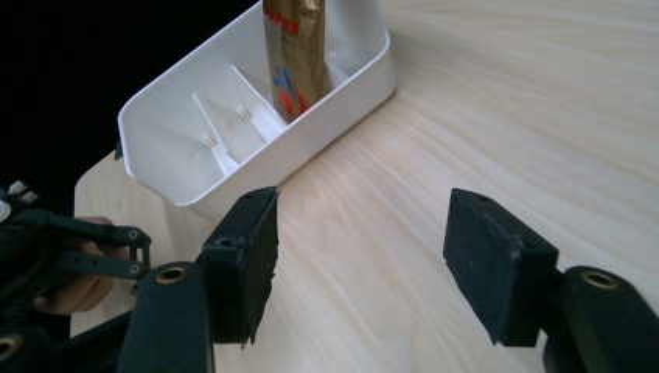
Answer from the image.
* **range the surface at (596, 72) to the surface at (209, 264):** 0.293 meters.
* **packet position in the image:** (300, 53)
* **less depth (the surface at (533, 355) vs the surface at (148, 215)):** The surface at (533, 355).
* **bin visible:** 1.
